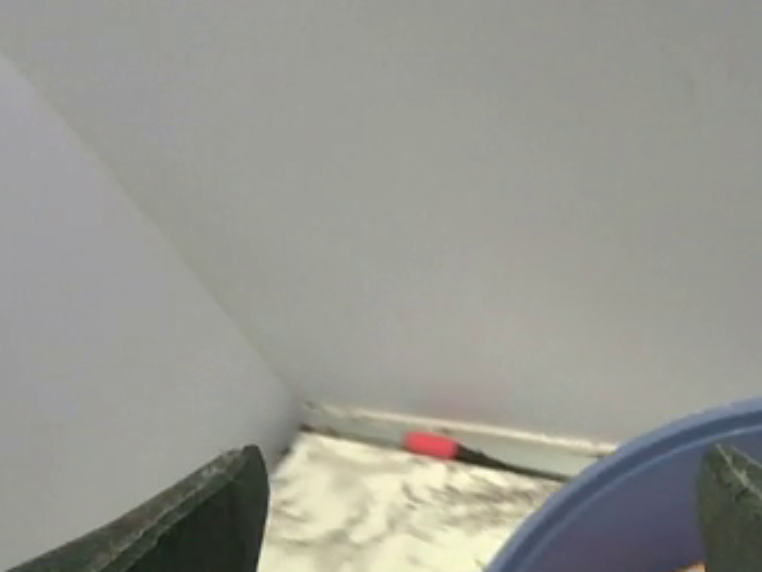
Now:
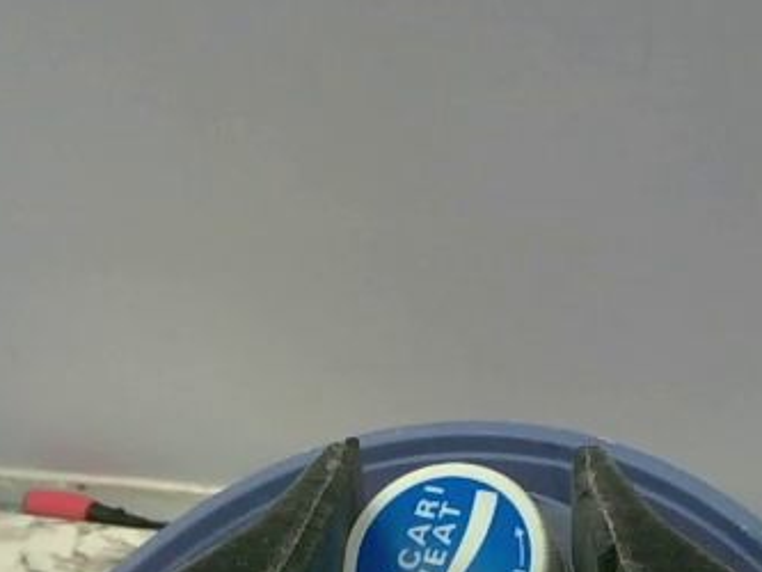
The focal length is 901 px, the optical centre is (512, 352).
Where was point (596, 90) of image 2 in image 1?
out of view
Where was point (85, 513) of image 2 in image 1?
[452, 454]
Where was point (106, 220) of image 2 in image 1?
[495, 211]
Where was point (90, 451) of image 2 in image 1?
[456, 402]
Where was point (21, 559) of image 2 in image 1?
[403, 488]
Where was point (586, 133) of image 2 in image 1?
out of view
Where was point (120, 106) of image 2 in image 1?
[519, 119]
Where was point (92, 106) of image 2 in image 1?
[496, 120]
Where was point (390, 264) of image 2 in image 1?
[741, 248]
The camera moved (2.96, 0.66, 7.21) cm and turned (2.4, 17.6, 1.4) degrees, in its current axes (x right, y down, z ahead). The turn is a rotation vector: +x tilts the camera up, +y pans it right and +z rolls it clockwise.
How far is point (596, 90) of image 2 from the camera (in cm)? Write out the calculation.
In image 1: out of view, so can't triangulate
Depth by eye ≈ 35.6 cm
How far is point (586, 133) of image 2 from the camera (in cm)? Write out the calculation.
In image 1: out of view, so can't triangulate
Depth by eye ≈ 37.1 cm
